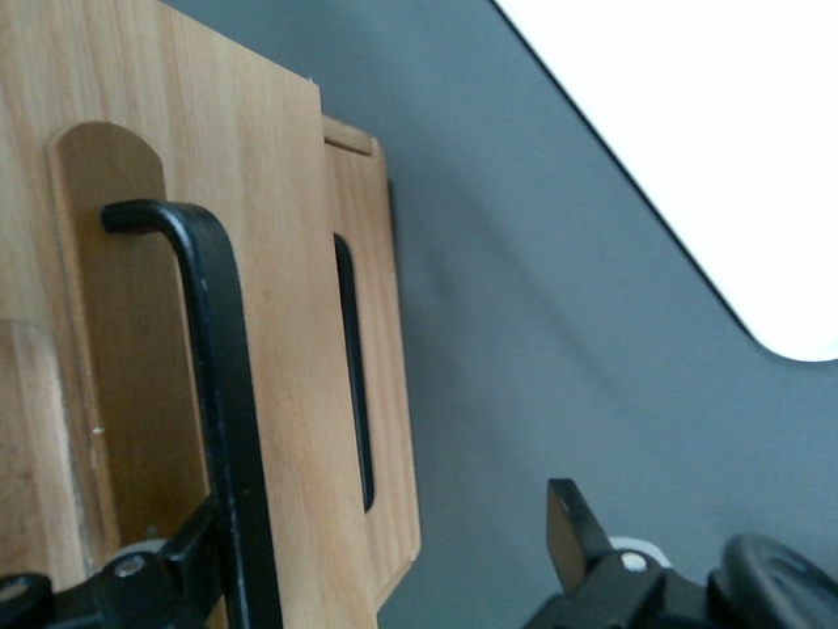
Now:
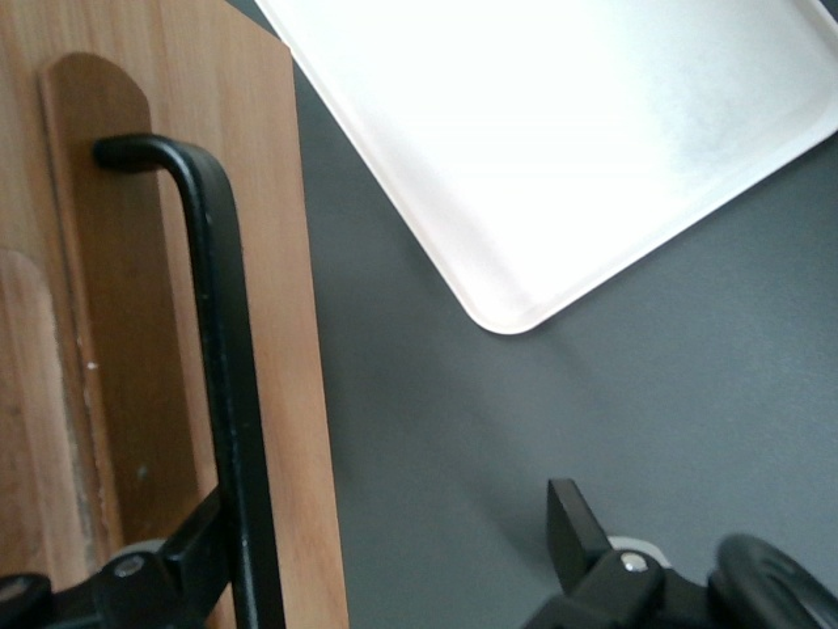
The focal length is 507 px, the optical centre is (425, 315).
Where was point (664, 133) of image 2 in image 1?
out of view
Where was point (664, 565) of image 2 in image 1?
on the gripper
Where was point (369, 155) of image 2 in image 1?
[620, 151]
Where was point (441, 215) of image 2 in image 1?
[714, 219]
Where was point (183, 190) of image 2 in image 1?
moved
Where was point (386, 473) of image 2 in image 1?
[623, 516]
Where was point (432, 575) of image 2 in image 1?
out of view
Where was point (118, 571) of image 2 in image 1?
on the gripper
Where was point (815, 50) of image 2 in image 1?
out of view
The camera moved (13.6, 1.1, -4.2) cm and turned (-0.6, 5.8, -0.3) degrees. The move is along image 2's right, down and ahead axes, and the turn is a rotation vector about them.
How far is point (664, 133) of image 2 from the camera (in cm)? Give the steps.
Same point in image 1: out of view, so can't triangulate
Depth by eye ≈ 32.3 cm
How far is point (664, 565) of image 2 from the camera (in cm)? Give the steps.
Same point in image 1: it moves with the camera, so can't triangulate
Depth by eye ≈ 9.4 cm
